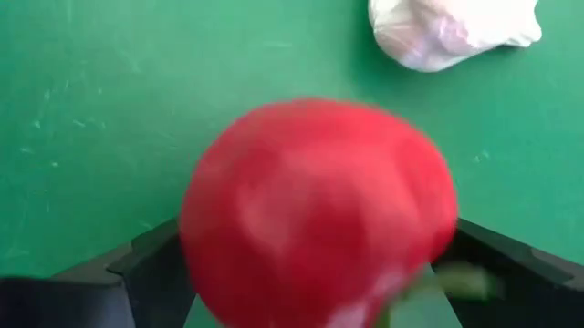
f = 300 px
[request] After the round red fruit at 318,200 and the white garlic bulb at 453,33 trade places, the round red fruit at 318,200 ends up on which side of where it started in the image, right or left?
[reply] right
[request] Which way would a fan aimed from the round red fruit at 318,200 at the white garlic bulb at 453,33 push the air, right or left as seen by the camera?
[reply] right
